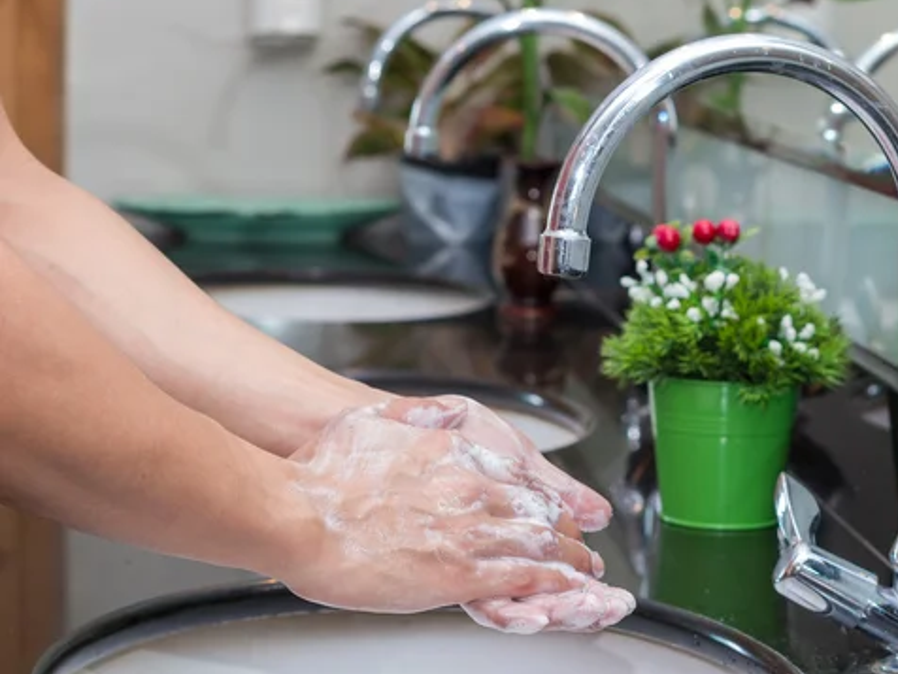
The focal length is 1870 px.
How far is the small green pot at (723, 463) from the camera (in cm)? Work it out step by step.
Endpoints: (723, 382), (723, 530)
Real span ~ 11.0 cm
Span in pixels = 530 - 382 = 148 px
Depth = focal length * real span / span in pixels = 1870 * 11.0 / 148 = 139.0 cm
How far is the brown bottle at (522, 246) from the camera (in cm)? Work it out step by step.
Endpoints: (527, 161), (523, 330)
Real span ~ 21.8 cm
Span in pixels = sqrt((527 - 523)**2 + (330 - 161)**2) = 169 px
Depth = focal length * real span / span in pixels = 1870 * 21.8 / 169 = 241.2 cm
